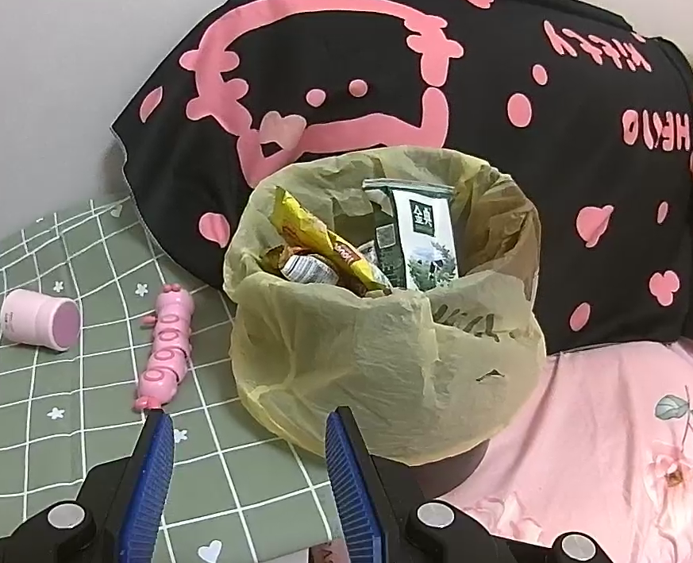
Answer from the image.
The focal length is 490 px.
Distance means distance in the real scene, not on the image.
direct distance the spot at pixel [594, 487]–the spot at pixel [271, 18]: 61.0 cm.
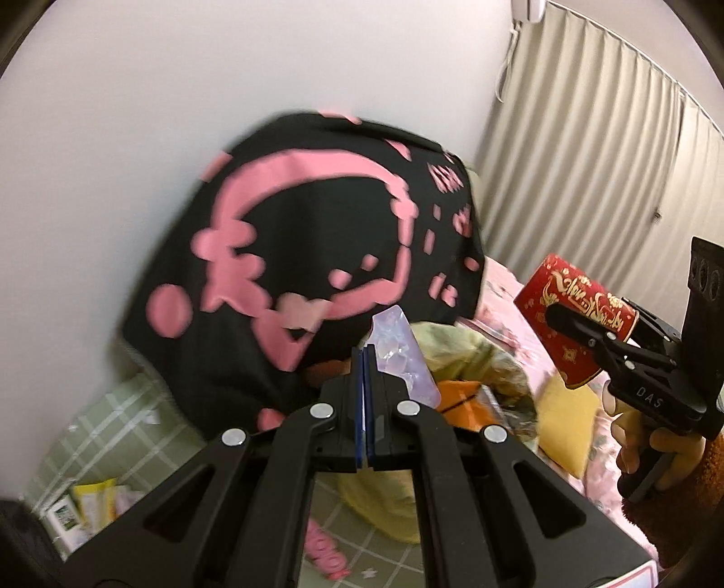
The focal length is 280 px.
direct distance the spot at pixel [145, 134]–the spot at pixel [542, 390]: 114.2 cm.
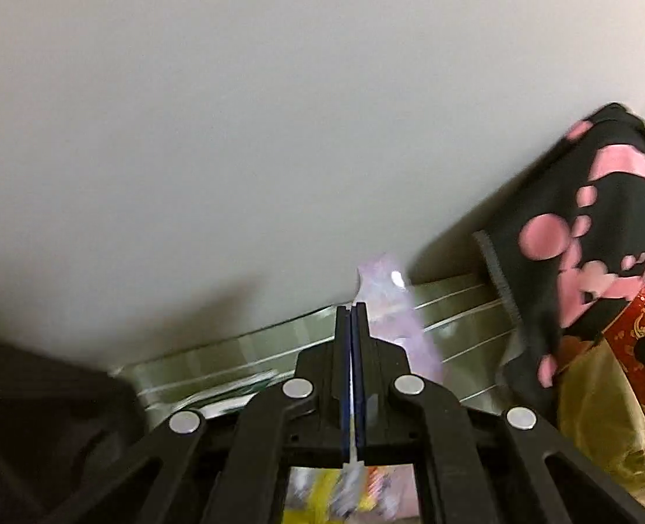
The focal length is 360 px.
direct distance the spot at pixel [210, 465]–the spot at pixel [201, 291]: 18.5 cm.
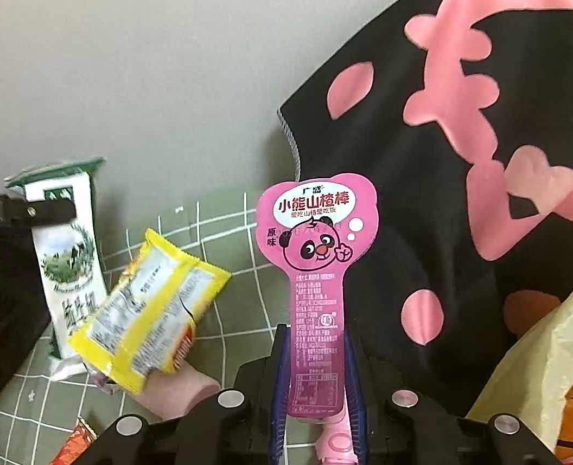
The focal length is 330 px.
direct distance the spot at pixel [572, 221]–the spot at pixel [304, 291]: 20.6 cm.
